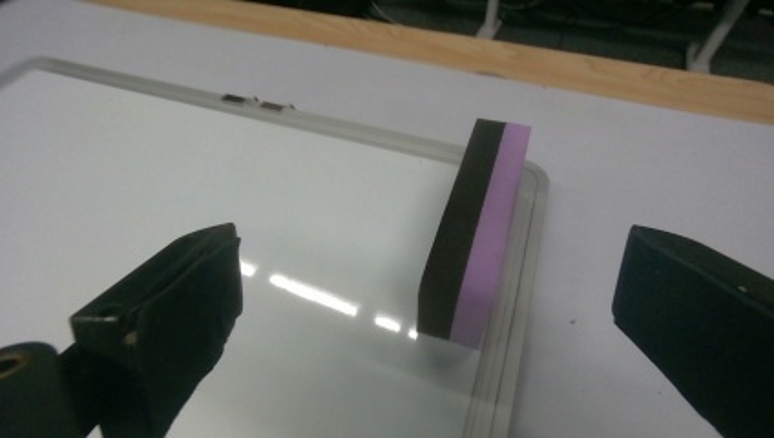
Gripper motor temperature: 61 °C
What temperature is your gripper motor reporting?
61 °C
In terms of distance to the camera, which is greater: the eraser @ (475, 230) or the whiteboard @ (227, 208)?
The whiteboard is farther.
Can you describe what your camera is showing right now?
My two dark gripper fingers are open on either side of the view, above a whiteboard lying on a pale table. A two-tone eraser, black and purple, stands near the edge of the board. The table has a wood-coloured edge, and bright light is reflecting off the board.
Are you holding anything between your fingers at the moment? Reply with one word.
No
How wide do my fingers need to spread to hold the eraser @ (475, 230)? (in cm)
Just about 2.7 cm.
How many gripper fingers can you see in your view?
I can see two gripper fingers.
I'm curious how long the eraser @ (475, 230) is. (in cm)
That's around 11.0 cm.
